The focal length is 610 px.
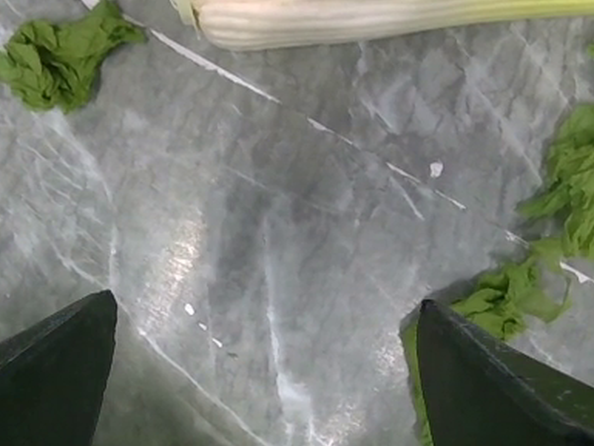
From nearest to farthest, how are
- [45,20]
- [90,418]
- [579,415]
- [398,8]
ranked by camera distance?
[579,415], [90,418], [398,8], [45,20]

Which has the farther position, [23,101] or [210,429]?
[210,429]

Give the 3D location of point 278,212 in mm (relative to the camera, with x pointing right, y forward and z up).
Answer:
(-8, 272, 5)

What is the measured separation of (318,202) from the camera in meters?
0.27

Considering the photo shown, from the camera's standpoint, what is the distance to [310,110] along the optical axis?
0.27m

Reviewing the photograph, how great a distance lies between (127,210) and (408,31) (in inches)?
5.65

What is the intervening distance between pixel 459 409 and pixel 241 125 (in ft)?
0.60

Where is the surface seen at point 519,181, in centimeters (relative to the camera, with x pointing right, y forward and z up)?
(10.0, 27.3, 1.9)

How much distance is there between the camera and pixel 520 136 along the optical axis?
271 mm

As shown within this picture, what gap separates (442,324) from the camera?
0.13 meters

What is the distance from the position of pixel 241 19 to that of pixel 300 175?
7.3 centimetres

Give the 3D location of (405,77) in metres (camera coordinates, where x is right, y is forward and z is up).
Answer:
(0.047, 0.268, 0.064)

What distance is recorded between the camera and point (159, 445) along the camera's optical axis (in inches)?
11.01

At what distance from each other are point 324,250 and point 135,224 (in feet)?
0.28

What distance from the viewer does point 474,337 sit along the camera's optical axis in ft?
0.38

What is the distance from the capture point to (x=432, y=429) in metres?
0.13

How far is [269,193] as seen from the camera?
271 millimetres

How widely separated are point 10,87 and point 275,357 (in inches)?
6.65

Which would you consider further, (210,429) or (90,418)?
(210,429)

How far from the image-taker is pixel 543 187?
0.27 m

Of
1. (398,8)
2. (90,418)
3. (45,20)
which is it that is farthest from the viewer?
(45,20)

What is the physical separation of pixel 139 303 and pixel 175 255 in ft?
0.09
